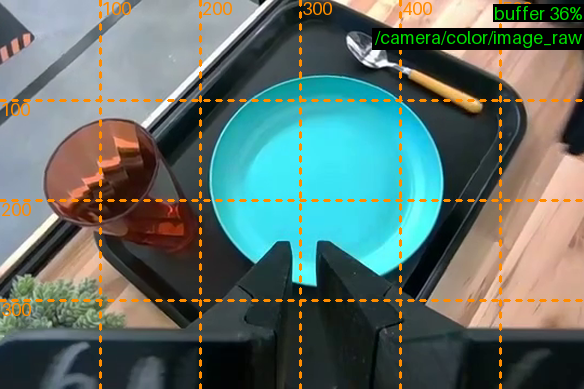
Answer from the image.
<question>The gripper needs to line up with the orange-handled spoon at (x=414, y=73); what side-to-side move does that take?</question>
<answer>17.0cm right to line up with the orange-handled spoon at (x=414, y=73).</answer>
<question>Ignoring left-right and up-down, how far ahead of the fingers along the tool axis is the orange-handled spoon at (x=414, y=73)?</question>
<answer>The orange-handled spoon at (x=414, y=73) is 38.6cm ahead.</answer>
